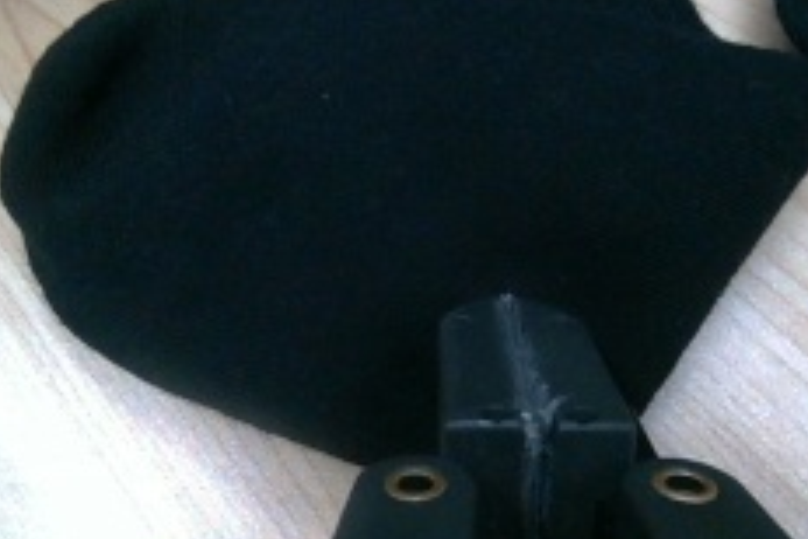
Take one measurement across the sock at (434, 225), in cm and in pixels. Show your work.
True span ≈ 12.0 cm
Opposite edges: (1, 160), (731, 271)
Span in the image = √((731 − 1)² + (271 − 160)²) = 738 px
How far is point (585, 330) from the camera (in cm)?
9.6
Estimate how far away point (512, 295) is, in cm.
10.4
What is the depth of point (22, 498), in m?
0.114
